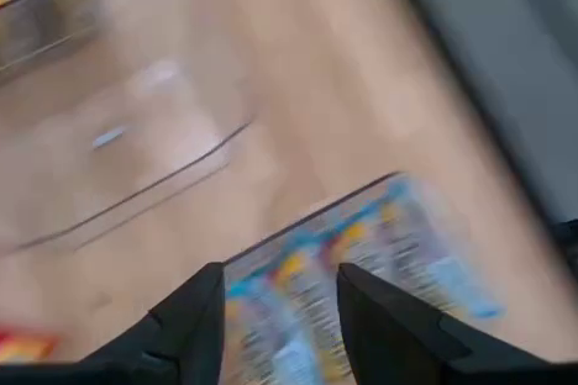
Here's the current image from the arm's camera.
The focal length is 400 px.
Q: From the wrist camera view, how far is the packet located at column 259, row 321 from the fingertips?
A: I'd put it at 29.4 centimetres.
